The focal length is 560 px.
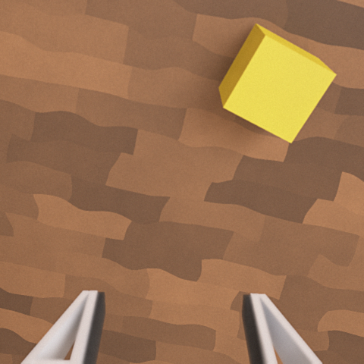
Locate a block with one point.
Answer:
(274, 83)

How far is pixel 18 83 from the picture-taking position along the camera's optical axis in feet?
0.630

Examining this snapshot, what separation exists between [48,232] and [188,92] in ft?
0.250

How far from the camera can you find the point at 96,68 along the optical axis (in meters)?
0.190

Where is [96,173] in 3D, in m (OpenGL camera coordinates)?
(-0.031, 0.003, -0.205)

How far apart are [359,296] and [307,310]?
21 mm

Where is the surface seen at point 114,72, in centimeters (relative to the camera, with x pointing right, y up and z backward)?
(-2.3, 3.7, -19.1)

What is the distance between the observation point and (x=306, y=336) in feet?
0.770

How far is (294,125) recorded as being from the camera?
0.567ft

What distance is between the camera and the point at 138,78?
0.628 ft

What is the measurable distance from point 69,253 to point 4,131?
0.175 ft

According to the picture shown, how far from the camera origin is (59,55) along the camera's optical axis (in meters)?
0.188

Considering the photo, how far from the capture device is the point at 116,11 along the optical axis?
0.183m

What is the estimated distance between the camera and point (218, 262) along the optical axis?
221mm
